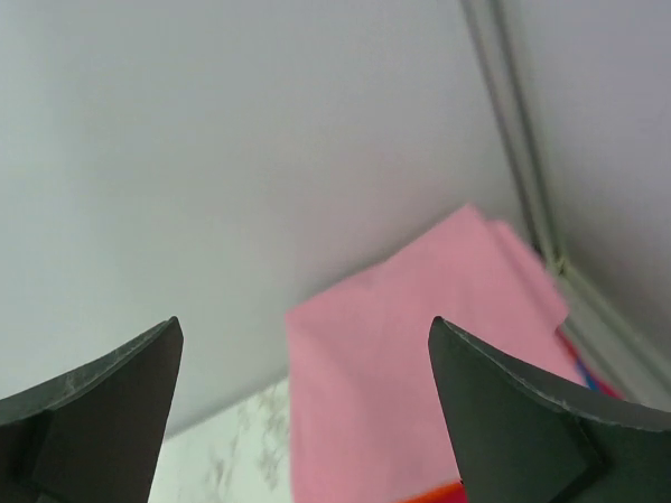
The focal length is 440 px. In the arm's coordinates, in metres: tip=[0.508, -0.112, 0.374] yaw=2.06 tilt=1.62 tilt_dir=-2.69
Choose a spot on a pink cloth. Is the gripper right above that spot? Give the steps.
Pink cloth: pixel (371, 447)
Where the gripper would land: (477, 502)
Error right in the picture ≈ -0.068 m
Error up in the picture ≈ 0.049 m
Picture right, in the arm's axes = (cos(yaw), sin(yaw)) = (cos(2.06), sin(2.06)) = (-0.470, 0.883)
Picture up, in the arm's axes = (-sin(yaw), cos(yaw)) = (-0.883, -0.470)
Move = error right * picture right + error up * picture up = -0.068 * (-0.470, 0.883) + 0.049 * (-0.883, -0.470) = (-0.011, -0.083) m
Goal = tip + move = (0.508, -0.112) + (-0.011, -0.083) = (0.497, -0.195) m
Length of the move = sqrt((-0.011)^2 + (-0.083)^2) = 0.084 m
Lined up (within 0.02 m)? 0.084 >= 0.02, so no
